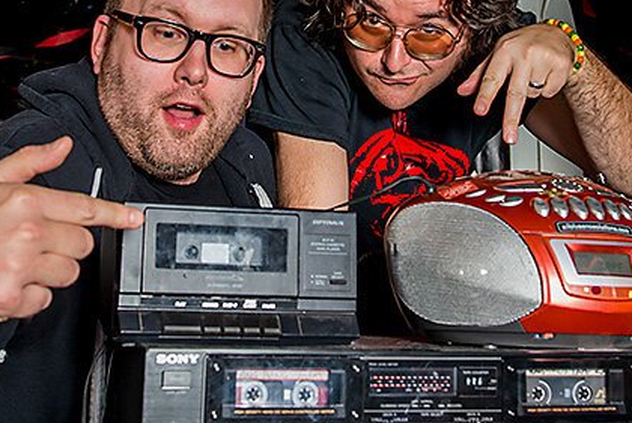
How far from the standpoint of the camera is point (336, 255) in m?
0.88

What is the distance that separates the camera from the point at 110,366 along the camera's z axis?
0.87 meters

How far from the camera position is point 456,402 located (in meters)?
0.81

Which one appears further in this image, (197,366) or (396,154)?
(396,154)

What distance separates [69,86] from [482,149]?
2.62 ft

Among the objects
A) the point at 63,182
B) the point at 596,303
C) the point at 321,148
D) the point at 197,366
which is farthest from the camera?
the point at 321,148

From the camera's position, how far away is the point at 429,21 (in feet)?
4.76

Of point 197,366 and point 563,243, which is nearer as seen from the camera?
point 197,366

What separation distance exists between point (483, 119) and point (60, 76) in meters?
0.74

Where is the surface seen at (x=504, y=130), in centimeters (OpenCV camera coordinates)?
(23, -10, 111)

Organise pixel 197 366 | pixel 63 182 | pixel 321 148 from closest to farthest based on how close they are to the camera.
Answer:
1. pixel 197 366
2. pixel 63 182
3. pixel 321 148

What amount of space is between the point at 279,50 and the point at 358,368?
35.9 inches

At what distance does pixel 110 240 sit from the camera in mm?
879

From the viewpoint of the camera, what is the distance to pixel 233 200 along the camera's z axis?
1530 millimetres

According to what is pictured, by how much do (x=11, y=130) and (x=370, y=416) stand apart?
2.18 ft

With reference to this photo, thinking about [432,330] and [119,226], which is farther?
[432,330]

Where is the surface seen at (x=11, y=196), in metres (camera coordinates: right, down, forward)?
(-0.24, -0.01, 0.73)

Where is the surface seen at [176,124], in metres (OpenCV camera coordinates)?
(-0.21, -0.13, 1.38)

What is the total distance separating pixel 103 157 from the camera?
132cm

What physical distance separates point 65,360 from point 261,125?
1.87 ft

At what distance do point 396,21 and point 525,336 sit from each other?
2.26 feet

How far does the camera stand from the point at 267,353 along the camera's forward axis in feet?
2.54

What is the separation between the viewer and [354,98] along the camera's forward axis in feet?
5.20
